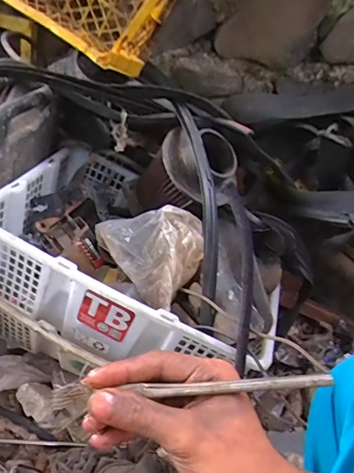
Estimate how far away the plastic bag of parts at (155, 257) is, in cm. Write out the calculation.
Opposite edges: (96, 238), (203, 238)
Real size ~ 16.5 cm
Size in the image = 203 - 96 = 107 px
Focal length ~ 420 px
Depth = focal length * real size / size in the image = 420 * 16.5 / 107 = 64.8 cm
